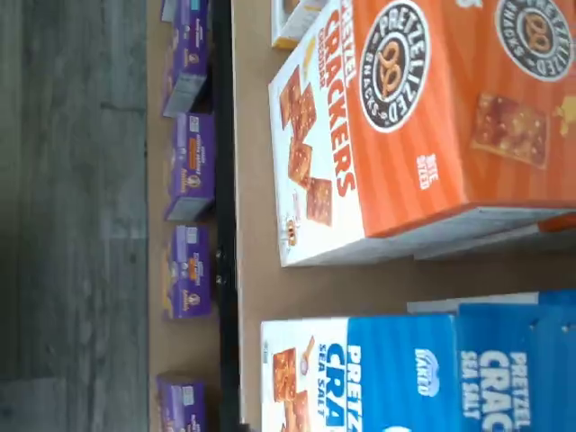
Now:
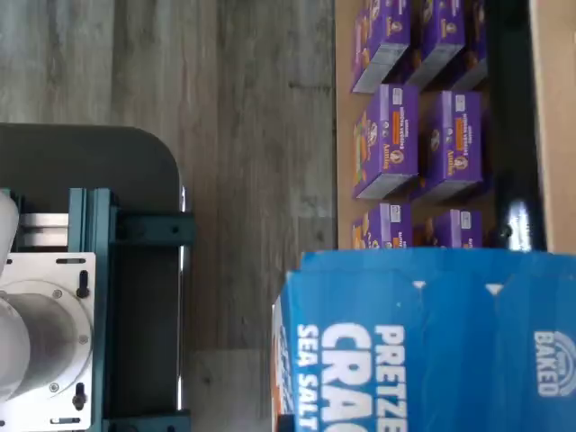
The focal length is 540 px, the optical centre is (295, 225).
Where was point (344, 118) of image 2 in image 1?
[155, 141]
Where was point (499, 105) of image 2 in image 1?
[217, 145]
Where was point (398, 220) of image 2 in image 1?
[194, 241]
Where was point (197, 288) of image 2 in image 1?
out of view
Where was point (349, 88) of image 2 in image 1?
[159, 112]
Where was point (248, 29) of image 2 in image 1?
[57, 48]
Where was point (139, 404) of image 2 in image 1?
out of view
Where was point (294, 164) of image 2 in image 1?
[106, 185]
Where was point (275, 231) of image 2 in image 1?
[84, 254]
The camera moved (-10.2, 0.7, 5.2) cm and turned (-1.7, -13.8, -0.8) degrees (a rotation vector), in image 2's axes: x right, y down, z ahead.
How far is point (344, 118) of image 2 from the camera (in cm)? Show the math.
In image 1: (155, 141)
Lens distortion: small
Corrected for the turn = (155, 141) rotated by (1.7, 13.8, 0.8) degrees = (289, 126)
Parallax in x = 289 - 344 = -55 px
Pixels from centre = 289 - 295 = -6 px
Depth = (focal length × move right - pixels from centre × move ahead) / parallax = (540 × (-10.2) - (-6) × 5.2) / (-55) = (-5508 - (-31.2)) / (-55) = -5476.8 / (-55) = 99.6 cm
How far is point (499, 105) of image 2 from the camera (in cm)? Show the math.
In image 1: (217, 145)
Lens distortion: small
Corrected for the turn = (217, 145) rotated by (1.7, 13.8, 0.8) degrees = (349, 129)
Parallax in x = 349 - 499 = -150 px
Pixels from centre = 349 - 295 = 54 px
Depth = (focal length × move right - pixels from centre × move ahead) / parallax = (540 × (-10.2) - 54 × 5.2) / (-150) = (-5508 - 280.8) / (-150) = -5788.8 / (-150) = 38.6 cm
